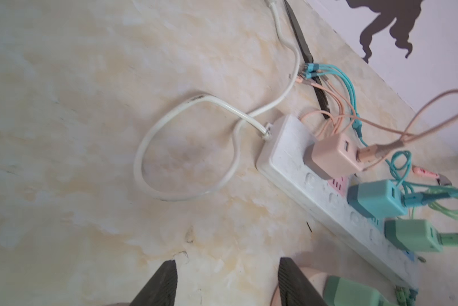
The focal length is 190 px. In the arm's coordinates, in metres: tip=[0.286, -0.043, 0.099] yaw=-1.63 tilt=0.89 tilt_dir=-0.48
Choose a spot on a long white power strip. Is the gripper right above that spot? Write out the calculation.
Long white power strip: pixel (290, 159)
Going straight down, the gripper lands at: (181, 253)
Gap right in the picture ≈ 0.110 m
Gap up in the picture ≈ 0.090 m
Picture right, in the arm's axes = (cos(yaw), sin(yaw)) = (cos(-1.63), sin(-1.63)) = (-0.059, -0.998)
Picture up, in the arm's axes = (-sin(yaw), cos(yaw)) = (0.998, -0.059)
Move = gap right × picture right + gap up × picture up = 0.110 × (-0.059, -0.998) + 0.090 × (0.998, -0.059) = (0.083, -0.115) m
New position = tip + move = (0.286, -0.043) + (0.083, -0.115) = (0.369, -0.158) m
Length of the move = √(0.083² + (-0.115)²) = 0.142 m
Lined up (within 0.02 m)? 0.142 ≥ 0.02, so no
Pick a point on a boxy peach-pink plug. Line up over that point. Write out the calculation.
Boxy peach-pink plug: pixel (334, 155)
Going straight down, the gripper lands at: (181, 253)
Gap right in the picture ≈ 0.134 m
Gap up in the picture ≈ 0.086 m
Picture right, in the arm's axes = (cos(yaw), sin(yaw)) = (cos(-1.63), sin(-1.63)) = (-0.059, -0.998)
Picture up, in the arm's axes = (-sin(yaw), cos(yaw)) = (0.998, -0.059)
Move = gap right × picture right + gap up × picture up = 0.134 × (-0.059, -0.998) + 0.086 × (0.998, -0.059) = (0.078, -0.139) m
New position = tip + move = (0.286, -0.043) + (0.078, -0.139) = (0.364, -0.182) m
Length of the move = √(0.078² + (-0.139)²) = 0.159 m
Lined up to begin with (within 0.02 m)? 0.159 ≥ 0.02, so no
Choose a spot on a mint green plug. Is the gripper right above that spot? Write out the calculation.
Mint green plug: pixel (410, 235)
Going straight down, the gripper lands at: (181, 253)
Gap right in the picture ≈ 0.281 m
Gap up in the picture ≈ 0.011 m
Picture right, in the arm's axes = (cos(yaw), sin(yaw)) = (cos(-1.63), sin(-1.63)) = (-0.059, -0.998)
Picture up, in the arm's axes = (-sin(yaw), cos(yaw)) = (0.998, -0.059)
Move = gap right × picture right + gap up × picture up = 0.281 × (-0.059, -0.998) + 0.011 × (0.998, -0.059) = (-0.006, -0.281) m
New position = tip + move = (0.286, -0.043) + (-0.006, -0.281) = (0.280, -0.324) m
Length of the move = √((-0.006)² + (-0.281)²) = 0.281 m
Lined up (within 0.02 m)? 0.281 ≥ 0.02, so no
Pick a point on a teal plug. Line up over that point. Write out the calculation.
Teal plug: pixel (375, 197)
Going straight down, the gripper lands at: (181, 253)
Gap right in the picture ≈ 0.205 m
Gap up in the picture ≈ 0.051 m
Picture right, in the arm's axes = (cos(yaw), sin(yaw)) = (cos(-1.63), sin(-1.63)) = (-0.059, -0.998)
Picture up, in the arm's axes = (-sin(yaw), cos(yaw)) = (0.998, -0.059)
Move = gap right × picture right + gap up × picture up = 0.205 × (-0.059, -0.998) + 0.051 × (0.998, -0.059) = (0.039, -0.208) m
New position = tip + move = (0.286, -0.043) + (0.039, -0.208) = (0.325, -0.251) m
Length of the move = √(0.039² + (-0.208)²) = 0.212 m
Lined up to begin with (within 0.02 m)? 0.212 ≥ 0.02, so no
